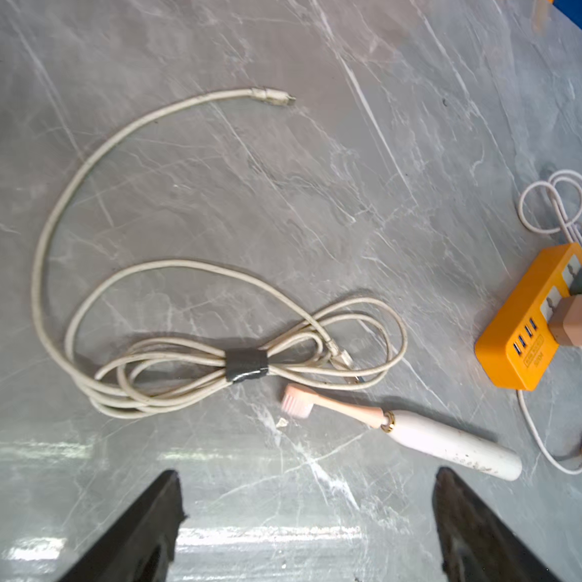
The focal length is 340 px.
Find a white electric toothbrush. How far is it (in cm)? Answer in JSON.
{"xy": [419, 433], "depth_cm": 24.9}
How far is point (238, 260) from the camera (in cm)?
22.9
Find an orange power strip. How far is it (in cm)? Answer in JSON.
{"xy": [517, 345], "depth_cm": 29.0}
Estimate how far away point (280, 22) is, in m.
0.263
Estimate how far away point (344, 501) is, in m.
0.241
